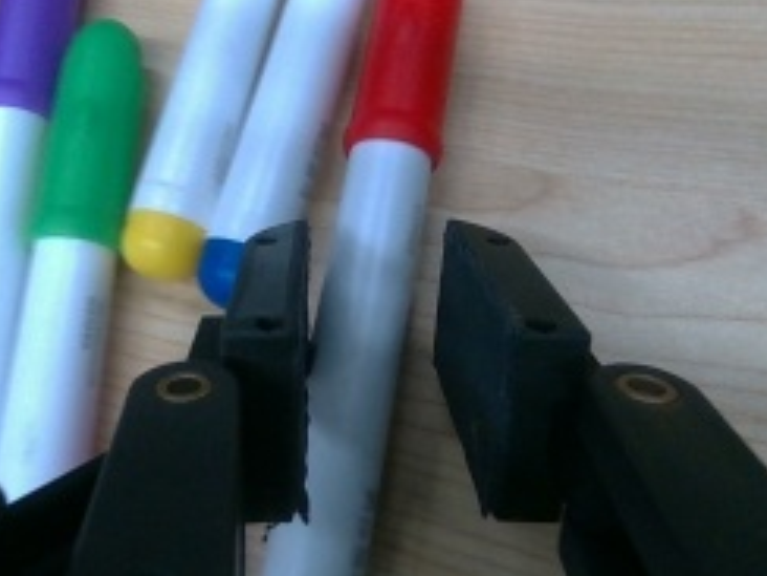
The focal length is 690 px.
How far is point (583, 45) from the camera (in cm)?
13.2
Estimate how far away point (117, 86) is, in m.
0.129
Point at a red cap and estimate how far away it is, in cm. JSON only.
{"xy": [413, 39], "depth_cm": 12.2}
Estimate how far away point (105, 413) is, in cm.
12.1
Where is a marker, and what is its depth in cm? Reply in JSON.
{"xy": [315, 561], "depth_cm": 9.8}
